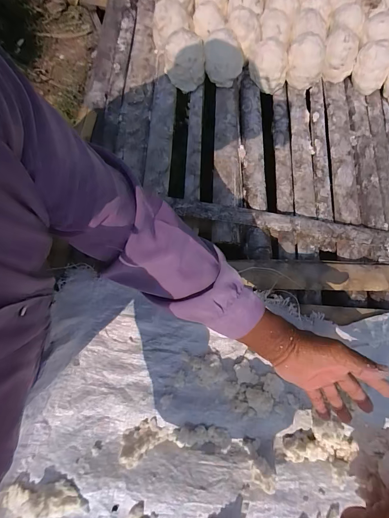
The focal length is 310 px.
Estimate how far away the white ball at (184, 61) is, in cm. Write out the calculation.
Edge pixels: (183, 29), (185, 93)
True size ≈ 13.6 cm
Size in the image = √((185 − 183)² + (93 − 29)²) = 64 px
Distance = focal length × true size ÷ size in the image = 310 × 13.6 ÷ 64 = 65.9 cm
